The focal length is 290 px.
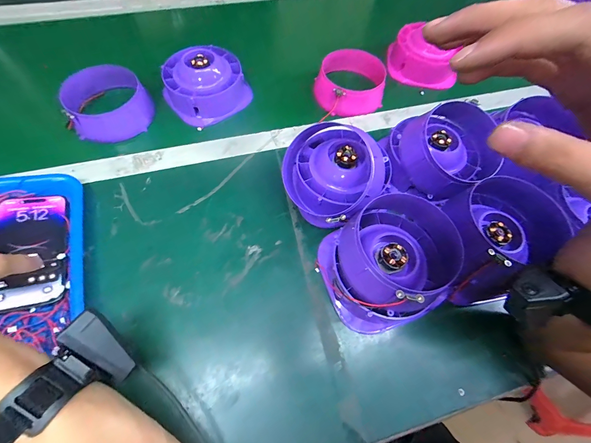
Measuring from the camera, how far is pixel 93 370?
255mm

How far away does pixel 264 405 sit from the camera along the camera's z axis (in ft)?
1.045

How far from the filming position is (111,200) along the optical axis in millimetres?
402

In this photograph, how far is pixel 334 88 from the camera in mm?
471

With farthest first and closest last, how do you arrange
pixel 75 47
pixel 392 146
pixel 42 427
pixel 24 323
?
pixel 75 47
pixel 392 146
pixel 24 323
pixel 42 427

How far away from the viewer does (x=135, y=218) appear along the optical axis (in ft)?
1.295

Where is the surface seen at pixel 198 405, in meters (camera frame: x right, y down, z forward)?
(-0.102, 0.191, 0.307)

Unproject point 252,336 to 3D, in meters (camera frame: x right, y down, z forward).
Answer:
(-0.051, 0.135, 0.345)

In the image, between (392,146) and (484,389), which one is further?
(392,146)

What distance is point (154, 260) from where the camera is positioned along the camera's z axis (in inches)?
14.50

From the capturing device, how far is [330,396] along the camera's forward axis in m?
0.322

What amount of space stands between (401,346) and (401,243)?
0.398 feet

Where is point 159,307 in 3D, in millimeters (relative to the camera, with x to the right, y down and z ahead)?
(-160, 101, 342)

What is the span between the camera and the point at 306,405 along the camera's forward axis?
31.9cm

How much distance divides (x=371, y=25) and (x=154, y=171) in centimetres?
71.7

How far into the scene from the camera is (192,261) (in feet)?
1.215

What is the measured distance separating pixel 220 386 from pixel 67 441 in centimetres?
13.3

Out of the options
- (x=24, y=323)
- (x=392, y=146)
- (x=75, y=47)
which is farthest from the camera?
(x=75, y=47)

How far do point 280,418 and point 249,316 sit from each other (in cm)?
11.0

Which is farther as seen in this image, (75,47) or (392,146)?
(75,47)

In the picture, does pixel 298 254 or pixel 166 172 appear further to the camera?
pixel 166 172

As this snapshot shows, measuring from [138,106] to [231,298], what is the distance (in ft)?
1.097

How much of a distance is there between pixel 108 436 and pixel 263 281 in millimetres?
196
